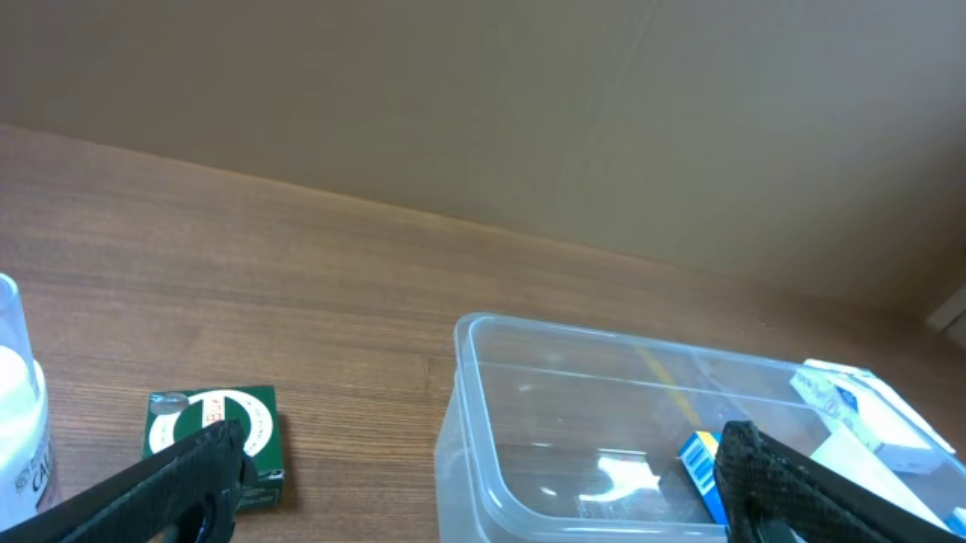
1. Which half of the photo, right or left, would you crop off to keep the white bottle @ <27, 477>?
Right.
2. Of two statements, 'the green box @ <243, 404> is left of the centre' and 'the green box @ <243, 404> is right of the centre', which is false, the second or the first?
The second.
3. Would the white bottle @ <27, 477> be on the left or right hand side of a person looking over the camera's shoulder?
Left.
